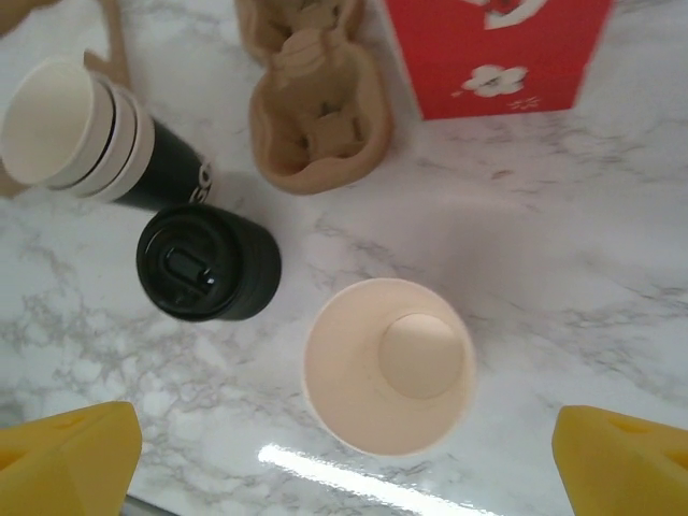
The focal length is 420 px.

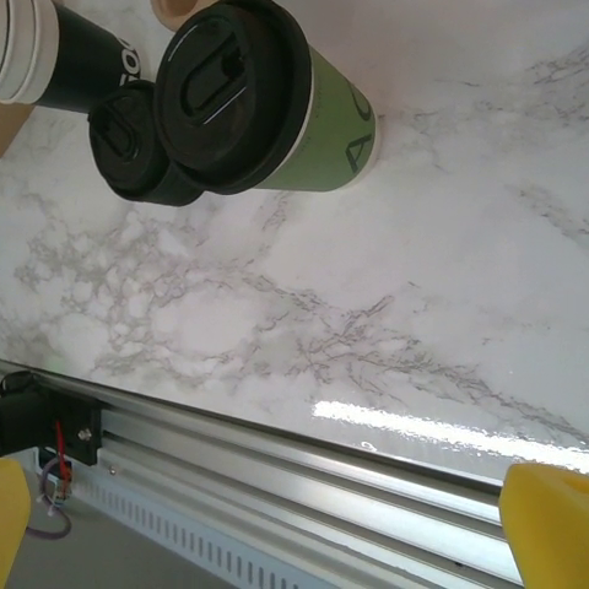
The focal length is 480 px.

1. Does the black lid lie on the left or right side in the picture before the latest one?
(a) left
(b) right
(a)
